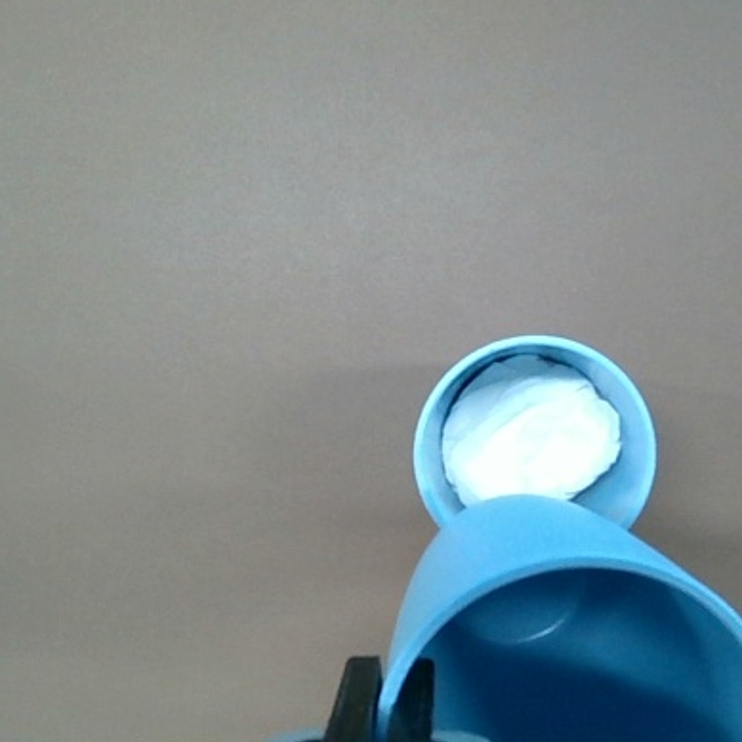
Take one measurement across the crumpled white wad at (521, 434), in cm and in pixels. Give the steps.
True size ≈ 6.8 cm
Opposite edges: (442, 439), (619, 429)
Size in the image = sqrt((619 - 442)^2 + (439 - 429)^2) = 177 px
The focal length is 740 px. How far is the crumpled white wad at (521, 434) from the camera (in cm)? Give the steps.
Depth = focal length * true size / size in the image = 740 * 6.8 / 177 = 28.4 cm
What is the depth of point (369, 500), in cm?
35.7
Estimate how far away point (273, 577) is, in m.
0.364
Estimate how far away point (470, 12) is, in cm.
32.8
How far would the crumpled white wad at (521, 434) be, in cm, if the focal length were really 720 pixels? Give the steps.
Depth = focal length * true size / size in the image = 720 * 6.8 / 177 = 27.7 cm
